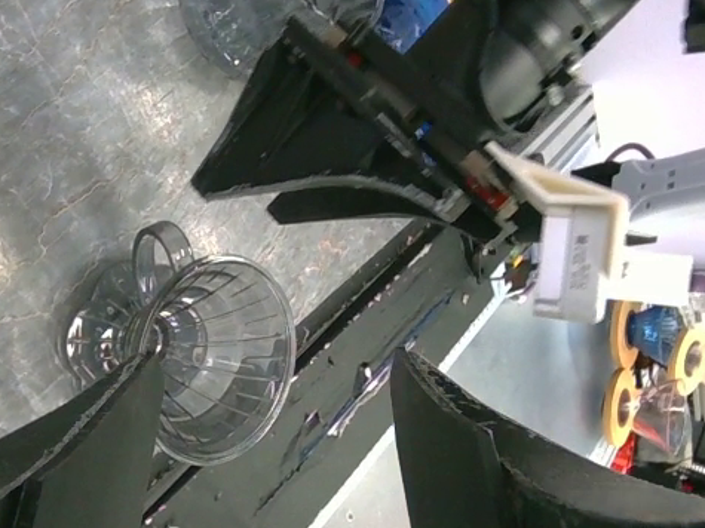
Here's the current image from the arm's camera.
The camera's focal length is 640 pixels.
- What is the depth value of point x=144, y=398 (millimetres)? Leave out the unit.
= 124
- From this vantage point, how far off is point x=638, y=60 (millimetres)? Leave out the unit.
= 883
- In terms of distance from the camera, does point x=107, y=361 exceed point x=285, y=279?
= No.
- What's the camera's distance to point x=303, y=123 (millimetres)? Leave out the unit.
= 259
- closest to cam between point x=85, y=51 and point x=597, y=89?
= point x=85, y=51
